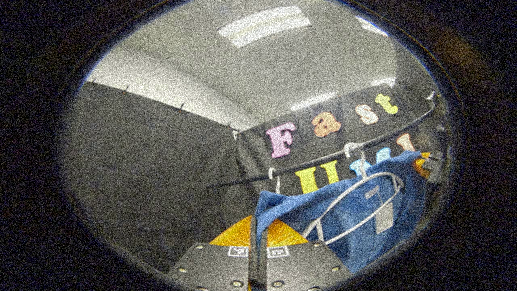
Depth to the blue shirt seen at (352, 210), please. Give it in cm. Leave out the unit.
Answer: 16.4
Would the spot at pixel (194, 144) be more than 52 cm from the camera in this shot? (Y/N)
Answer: Y
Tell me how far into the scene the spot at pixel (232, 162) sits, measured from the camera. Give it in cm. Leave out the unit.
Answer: 123.1
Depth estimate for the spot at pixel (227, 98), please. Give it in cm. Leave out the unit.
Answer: 242.8
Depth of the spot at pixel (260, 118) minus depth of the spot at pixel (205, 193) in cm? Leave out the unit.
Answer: 229.9
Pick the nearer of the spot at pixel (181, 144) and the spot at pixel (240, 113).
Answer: spot at pixel (181, 144)
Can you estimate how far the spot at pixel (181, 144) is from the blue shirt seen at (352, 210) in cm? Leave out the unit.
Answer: 108.5
